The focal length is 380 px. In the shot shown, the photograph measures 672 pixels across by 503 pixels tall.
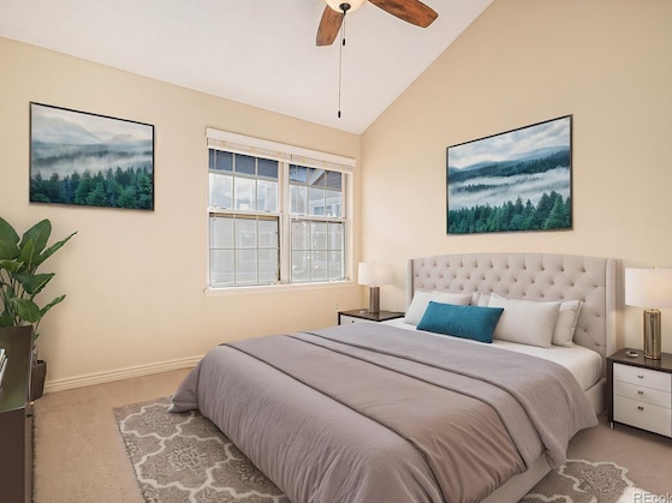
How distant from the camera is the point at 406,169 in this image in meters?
4.52

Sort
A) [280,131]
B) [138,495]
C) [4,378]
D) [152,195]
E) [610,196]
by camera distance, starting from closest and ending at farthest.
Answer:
[4,378] → [138,495] → [610,196] → [152,195] → [280,131]

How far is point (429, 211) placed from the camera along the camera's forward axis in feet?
14.0

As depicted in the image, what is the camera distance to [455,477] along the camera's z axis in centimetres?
143

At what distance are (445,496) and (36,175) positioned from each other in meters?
3.59

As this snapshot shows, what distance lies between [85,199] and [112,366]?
1.50 meters

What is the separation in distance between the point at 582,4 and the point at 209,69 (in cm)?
320

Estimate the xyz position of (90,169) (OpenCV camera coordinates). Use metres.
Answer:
(-2.14, -0.71, 3.27)

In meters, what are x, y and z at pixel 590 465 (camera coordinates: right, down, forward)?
(1.41, 1.19, 2.16)

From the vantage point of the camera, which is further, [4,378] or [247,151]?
[247,151]

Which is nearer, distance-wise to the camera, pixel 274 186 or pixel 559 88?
pixel 559 88

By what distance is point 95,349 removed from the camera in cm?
331

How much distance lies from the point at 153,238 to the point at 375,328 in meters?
2.25

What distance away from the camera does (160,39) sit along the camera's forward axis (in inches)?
126

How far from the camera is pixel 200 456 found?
7.16ft

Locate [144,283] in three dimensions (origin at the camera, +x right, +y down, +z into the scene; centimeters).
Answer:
(-181, 31, 356)

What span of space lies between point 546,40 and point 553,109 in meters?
0.61

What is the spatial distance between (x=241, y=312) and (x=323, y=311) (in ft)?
3.65

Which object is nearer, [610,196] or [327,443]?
[327,443]

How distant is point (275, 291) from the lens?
4.40 meters

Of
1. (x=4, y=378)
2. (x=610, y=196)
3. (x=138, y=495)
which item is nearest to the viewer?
(x=4, y=378)

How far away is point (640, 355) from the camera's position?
8.71 ft

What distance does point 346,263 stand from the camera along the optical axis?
5138 mm
